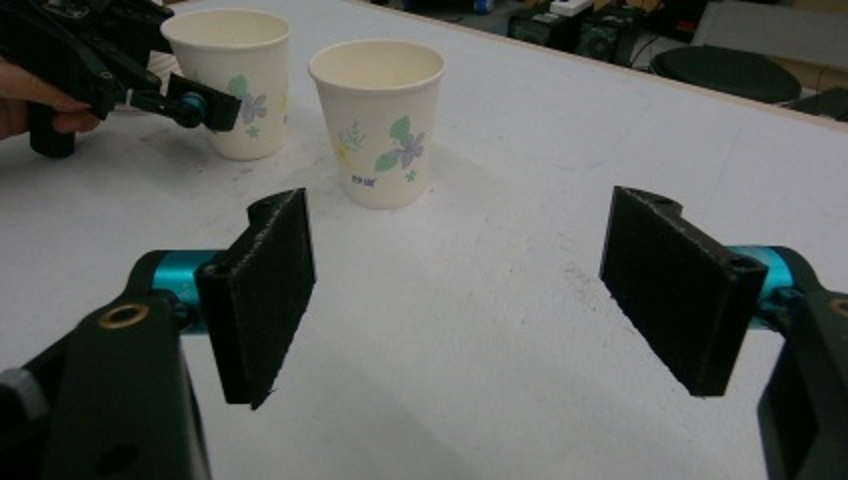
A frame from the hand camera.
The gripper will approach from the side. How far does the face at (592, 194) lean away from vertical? 90 deg
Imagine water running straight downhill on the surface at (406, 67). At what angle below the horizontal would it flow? 74 deg
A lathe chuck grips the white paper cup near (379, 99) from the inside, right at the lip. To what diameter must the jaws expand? 6.4cm
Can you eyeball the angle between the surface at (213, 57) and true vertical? 2 deg
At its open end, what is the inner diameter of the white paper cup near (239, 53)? 6.4cm
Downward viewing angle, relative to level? 43 deg
